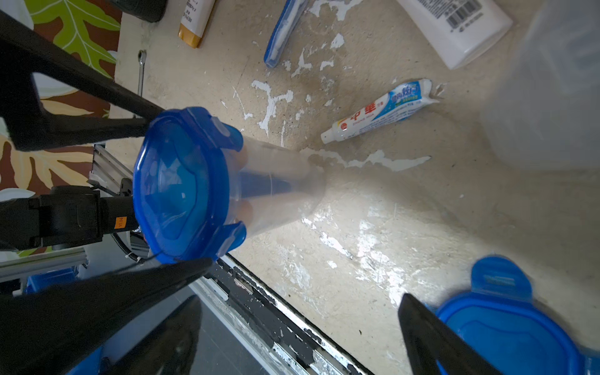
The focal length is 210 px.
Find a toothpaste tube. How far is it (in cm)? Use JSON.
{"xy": [392, 108], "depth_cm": 18.4}
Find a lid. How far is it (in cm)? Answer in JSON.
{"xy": [180, 172], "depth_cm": 11.4}
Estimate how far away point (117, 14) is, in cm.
52.2
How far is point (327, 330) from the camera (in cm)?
23.2
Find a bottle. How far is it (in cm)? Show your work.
Position in the image: (192, 39)
Edges: (182, 16), (206, 24)
Size in pixels = sqrt((206 - 182)^2 + (24 - 16)^2) = 25 px
True size ≈ 3.8 cm
Distance = focal length * true size / size in pixels = 210 * 3.8 / 25 = 31.9 cm
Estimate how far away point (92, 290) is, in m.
0.07
